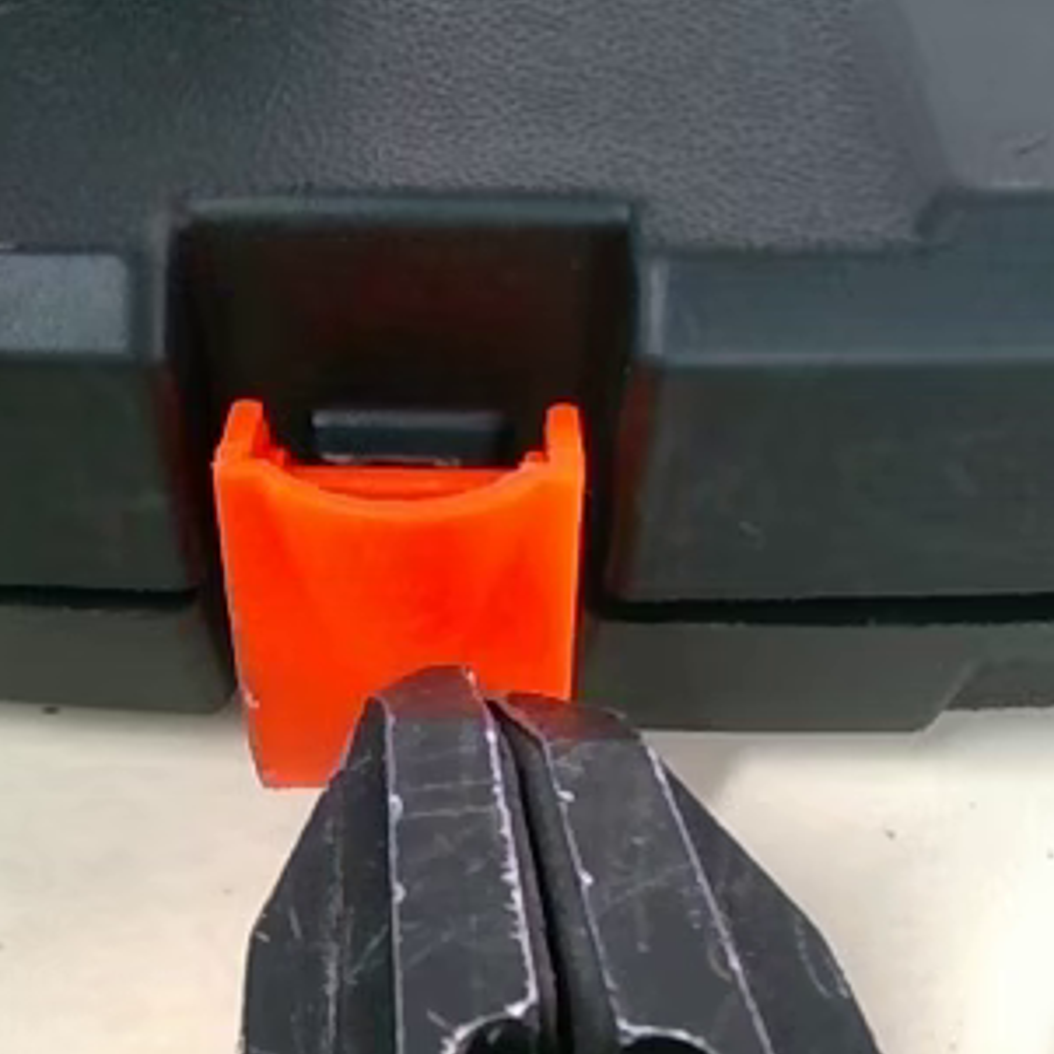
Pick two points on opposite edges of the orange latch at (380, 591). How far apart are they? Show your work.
Physical size ≈ 2.7 cm
Endpoints: (229, 591), (576, 591)
Apparent size = 576 - 229 = 347 px
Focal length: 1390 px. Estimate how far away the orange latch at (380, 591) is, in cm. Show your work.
Distance = focal length · physical size / apparent size = 1390 · 2.7 / 347 = 10.8 cm
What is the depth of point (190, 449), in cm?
10.7
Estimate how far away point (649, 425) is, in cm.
9.9
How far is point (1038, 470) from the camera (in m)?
0.101
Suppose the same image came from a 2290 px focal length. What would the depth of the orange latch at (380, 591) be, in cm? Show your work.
Distance = focal length · physical size / apparent size = 2290 · 2.7 / 347 = 17.8 cm
